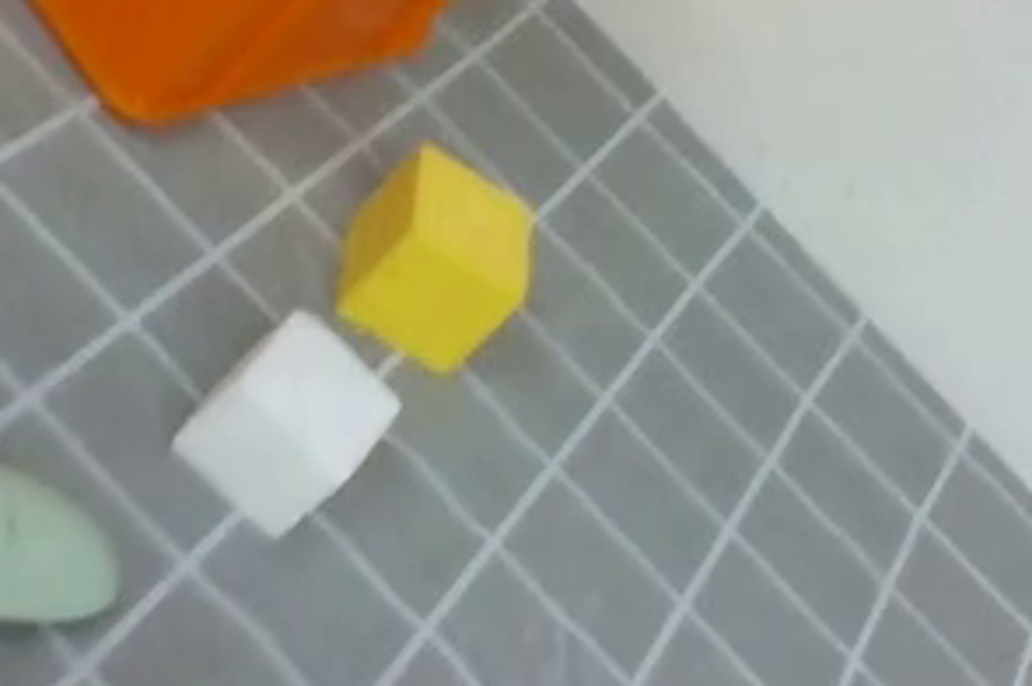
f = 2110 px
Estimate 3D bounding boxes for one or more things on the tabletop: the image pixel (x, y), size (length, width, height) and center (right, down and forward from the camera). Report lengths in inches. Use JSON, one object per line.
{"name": "white cube", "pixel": [302, 411], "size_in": [1.3, 1.1, 1.2], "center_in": [-2.1, 0.8, 18.4]}

